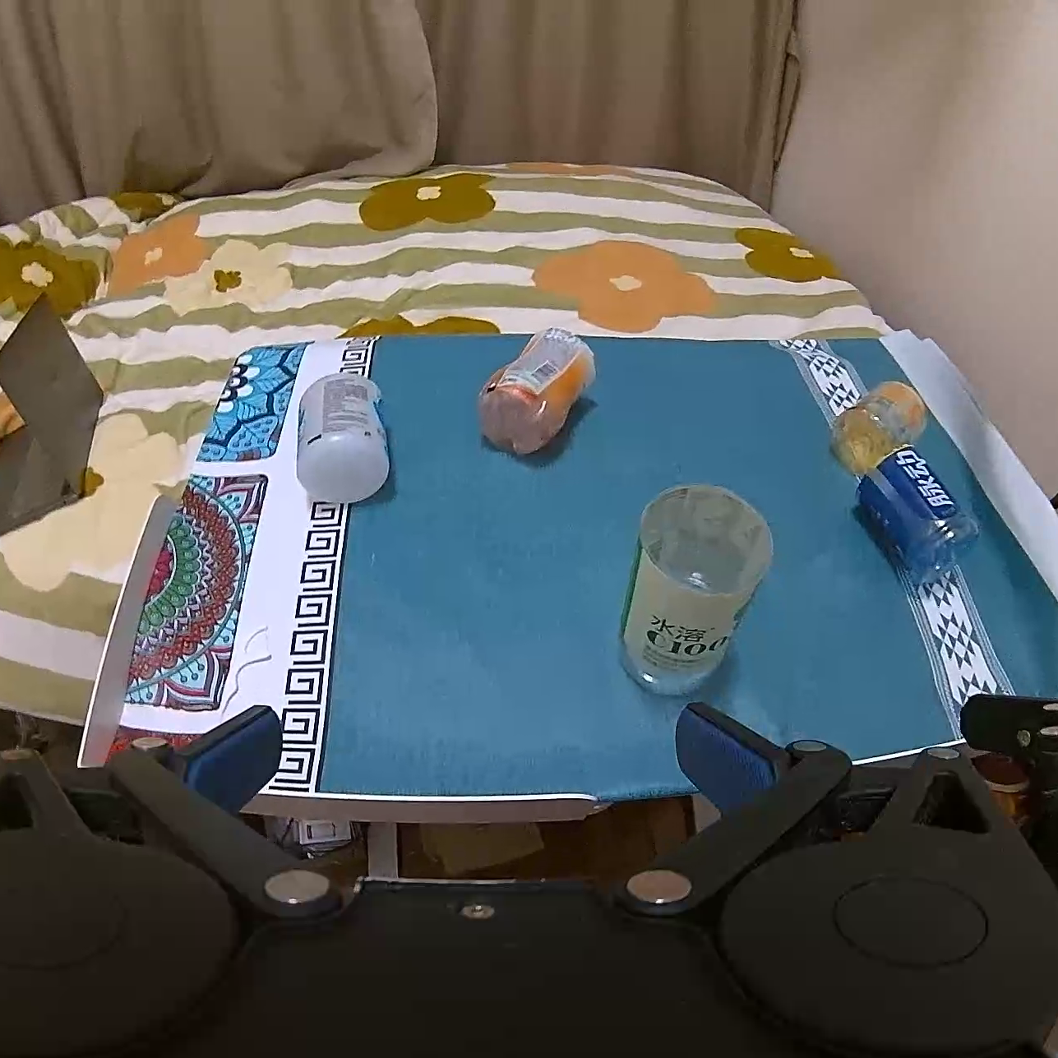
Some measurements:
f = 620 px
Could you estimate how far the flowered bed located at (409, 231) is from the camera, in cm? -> roughly 99.1cm
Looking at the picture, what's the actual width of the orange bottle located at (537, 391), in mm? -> roughly 56mm
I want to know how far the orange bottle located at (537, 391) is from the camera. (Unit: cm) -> roughly 39.1cm
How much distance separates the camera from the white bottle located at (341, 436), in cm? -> roughly 36.9cm
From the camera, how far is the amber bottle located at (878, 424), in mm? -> roughly 393mm
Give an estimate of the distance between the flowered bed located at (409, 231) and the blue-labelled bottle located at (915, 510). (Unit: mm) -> roughly 967mm
